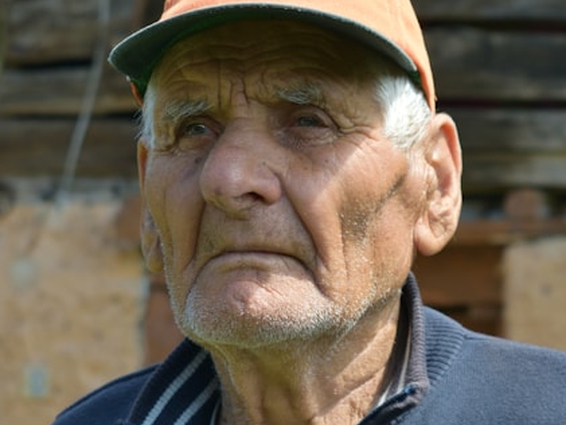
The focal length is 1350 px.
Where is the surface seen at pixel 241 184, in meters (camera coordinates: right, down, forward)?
(-0.06, -0.04, 1.99)

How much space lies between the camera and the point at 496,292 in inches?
206

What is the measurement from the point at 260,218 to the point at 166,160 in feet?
0.78

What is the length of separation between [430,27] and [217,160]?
3.26 meters

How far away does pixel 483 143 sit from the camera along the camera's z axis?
5060 mm

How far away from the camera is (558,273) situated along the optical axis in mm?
4999

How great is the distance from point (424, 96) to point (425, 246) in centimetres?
25

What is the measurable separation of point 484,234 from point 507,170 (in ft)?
0.86

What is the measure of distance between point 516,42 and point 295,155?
3141mm

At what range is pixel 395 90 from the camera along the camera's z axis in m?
2.09

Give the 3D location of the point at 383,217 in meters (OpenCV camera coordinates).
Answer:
(0.16, 0.01, 2.08)

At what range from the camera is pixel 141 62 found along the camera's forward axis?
7.18ft

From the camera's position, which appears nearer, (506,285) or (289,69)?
(289,69)

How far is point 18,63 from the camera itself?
5467 mm

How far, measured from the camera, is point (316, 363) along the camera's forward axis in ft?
6.94

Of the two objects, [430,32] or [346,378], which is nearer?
[346,378]

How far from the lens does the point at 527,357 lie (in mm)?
2122

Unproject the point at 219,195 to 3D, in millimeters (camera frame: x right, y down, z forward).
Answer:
(-94, -25, 2004)

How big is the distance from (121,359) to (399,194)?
3.33 m

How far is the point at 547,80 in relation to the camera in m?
5.01

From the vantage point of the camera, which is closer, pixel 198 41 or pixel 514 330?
pixel 198 41
